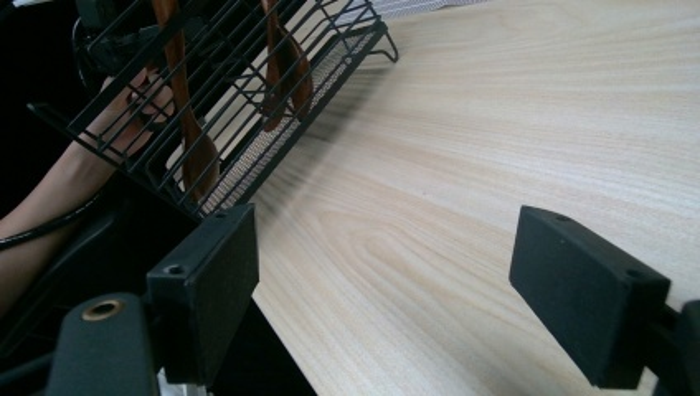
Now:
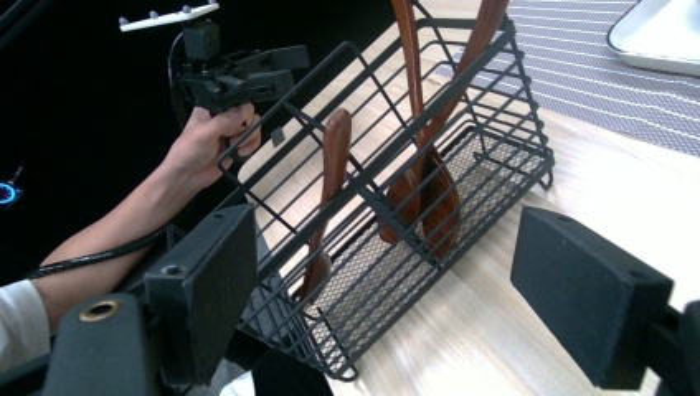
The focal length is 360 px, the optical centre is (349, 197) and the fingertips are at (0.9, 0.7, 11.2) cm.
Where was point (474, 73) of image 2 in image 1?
out of view
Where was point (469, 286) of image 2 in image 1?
[340, 145]
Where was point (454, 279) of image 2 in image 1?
[324, 144]
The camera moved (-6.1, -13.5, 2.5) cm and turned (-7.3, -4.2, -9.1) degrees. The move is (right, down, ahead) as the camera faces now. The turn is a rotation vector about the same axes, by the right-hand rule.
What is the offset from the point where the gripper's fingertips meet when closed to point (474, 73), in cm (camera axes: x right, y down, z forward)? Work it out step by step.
In image 1: out of view, so can't triangulate
Depth by eye ≈ 16.9 cm
Right of the camera = (x - centre x) · depth / focal length = (474 - 349) · 16.9 / 360 = 5.9 cm
Down from the camera = (y - centre y) · depth / focal length = (73 - 197) · 16.9 / 360 = -5.8 cm
Offset = (right, down, depth) - fingertips = (5.9, -5.8, 16.9) - (0.9, 0.7, 11.2) = (5.0, -6.5, 5.7) cm
Would closing now pinch that exact spot? no
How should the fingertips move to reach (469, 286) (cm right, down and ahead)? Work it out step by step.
In image 1: (340, 145)
Lens distortion: small
Without the rotation = (340, 145) rotated by (7.3, 4.2, 9.1) degrees = (379, 98)
Parallax in y = 98 - 286 = -188 px
Pixels from centre = 98 - 197 = -99 px
Depth = (focal length · move down - pixels from centre · move ahead) / parallax = (360 · (-13.5) - (-99) · 2.5) / (-188) = (-4860 - (-247.5)) / (-188) = -4612.5 / (-188) = 24.5 cm
Right of the camera = (x - centre x) · depth / focal length = (469 - 349) · 24.5 / 360 = 8.2 cm
Down from the camera = (y - centre y) · depth / focal length = (286 - 197) · 24.5 / 360 = 6.1 cm
Offset = (right, down, depth) - fingertips = (8.2, 6.1, 24.5) - (0.9, 0.7, 11.2) = (7.3, 5.4, 13.3) cm
Would closing now pinch that exact spot? no
